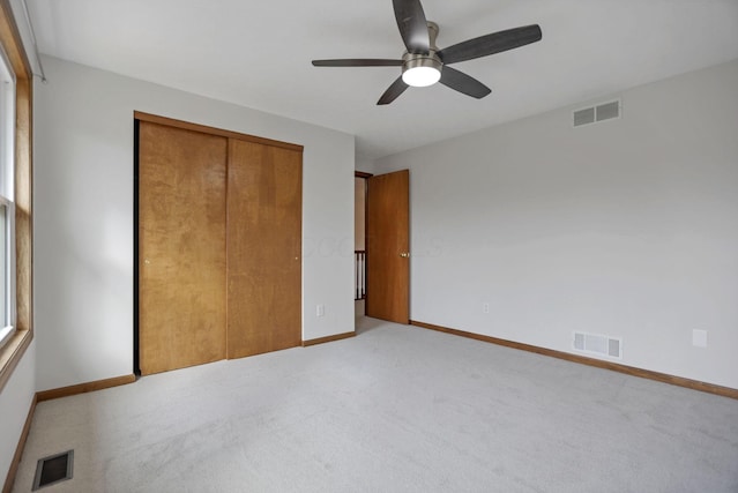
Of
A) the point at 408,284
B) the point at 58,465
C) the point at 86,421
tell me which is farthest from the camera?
the point at 408,284

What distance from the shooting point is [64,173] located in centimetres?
251

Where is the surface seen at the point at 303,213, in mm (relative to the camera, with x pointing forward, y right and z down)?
(3807, -713, -365)

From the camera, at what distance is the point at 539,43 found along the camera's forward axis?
2.29m

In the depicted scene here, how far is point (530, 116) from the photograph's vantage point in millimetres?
3586

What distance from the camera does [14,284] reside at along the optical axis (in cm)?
211

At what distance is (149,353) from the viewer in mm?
2907

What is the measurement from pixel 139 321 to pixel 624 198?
13.8 ft

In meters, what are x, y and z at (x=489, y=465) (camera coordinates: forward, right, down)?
(1.74, 0.59, 1.09)

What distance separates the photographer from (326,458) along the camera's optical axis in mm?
1795

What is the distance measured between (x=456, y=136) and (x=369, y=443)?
11.6ft

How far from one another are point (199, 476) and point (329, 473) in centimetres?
61

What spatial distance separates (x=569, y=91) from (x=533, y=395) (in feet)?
8.27

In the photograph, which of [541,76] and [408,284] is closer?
[541,76]

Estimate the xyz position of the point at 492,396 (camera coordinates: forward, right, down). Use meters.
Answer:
(2.53, 0.89, 1.08)

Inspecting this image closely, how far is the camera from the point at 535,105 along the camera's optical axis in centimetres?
333

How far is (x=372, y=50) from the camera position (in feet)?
7.78

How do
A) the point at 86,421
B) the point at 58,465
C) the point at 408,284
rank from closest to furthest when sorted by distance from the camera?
the point at 58,465, the point at 86,421, the point at 408,284

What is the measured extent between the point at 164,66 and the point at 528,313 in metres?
3.90

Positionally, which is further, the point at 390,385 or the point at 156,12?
the point at 390,385

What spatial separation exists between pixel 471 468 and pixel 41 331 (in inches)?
114

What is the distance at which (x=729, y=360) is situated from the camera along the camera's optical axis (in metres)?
2.54

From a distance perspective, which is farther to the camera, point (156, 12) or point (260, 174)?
point (260, 174)
